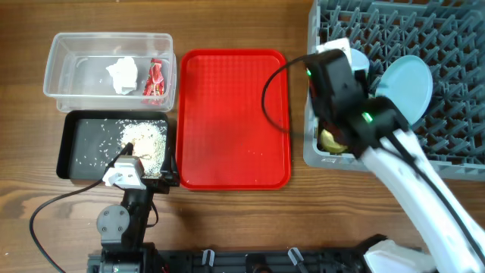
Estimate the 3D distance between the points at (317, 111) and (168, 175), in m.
0.318
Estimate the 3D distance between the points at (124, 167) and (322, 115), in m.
0.435
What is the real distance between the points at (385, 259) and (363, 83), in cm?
31.3
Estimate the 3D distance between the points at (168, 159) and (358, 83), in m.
0.393
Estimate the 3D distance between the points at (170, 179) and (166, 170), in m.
0.024
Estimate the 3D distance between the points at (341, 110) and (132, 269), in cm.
45.6
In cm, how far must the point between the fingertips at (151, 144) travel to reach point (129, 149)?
5.0
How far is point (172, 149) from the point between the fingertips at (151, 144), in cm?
5.3
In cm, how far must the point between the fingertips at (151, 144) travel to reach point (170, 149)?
5.5
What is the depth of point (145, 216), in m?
0.684
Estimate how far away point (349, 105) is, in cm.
50.3
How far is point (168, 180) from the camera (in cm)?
70.1
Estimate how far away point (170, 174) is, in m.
0.687
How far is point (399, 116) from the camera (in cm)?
45.8
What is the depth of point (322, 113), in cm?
64.2
